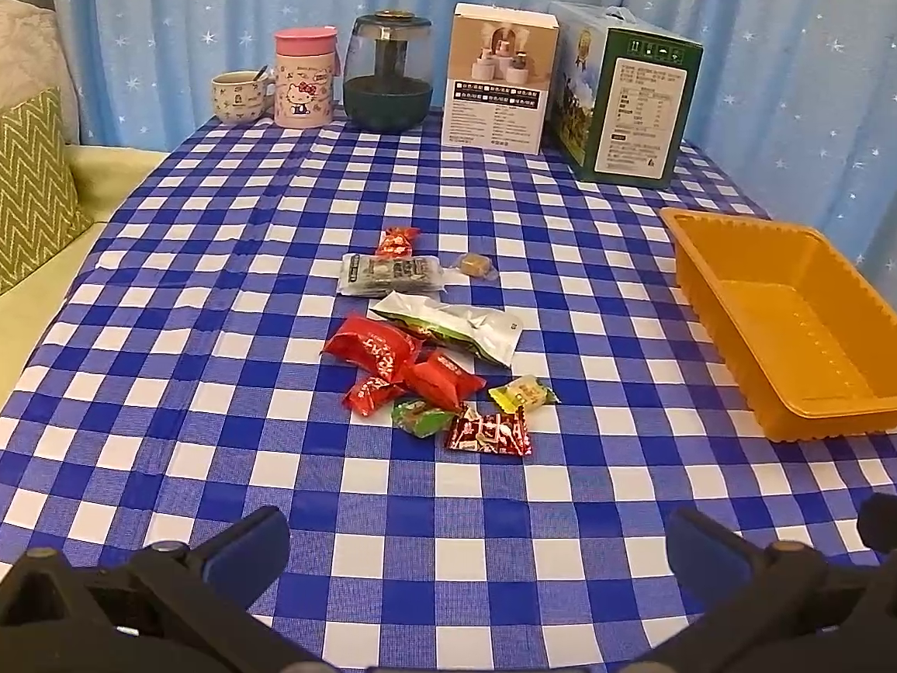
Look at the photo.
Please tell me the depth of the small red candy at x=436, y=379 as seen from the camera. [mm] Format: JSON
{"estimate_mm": 368}
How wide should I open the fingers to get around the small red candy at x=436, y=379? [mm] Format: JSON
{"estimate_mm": 41}
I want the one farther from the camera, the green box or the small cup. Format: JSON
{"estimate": "small cup"}
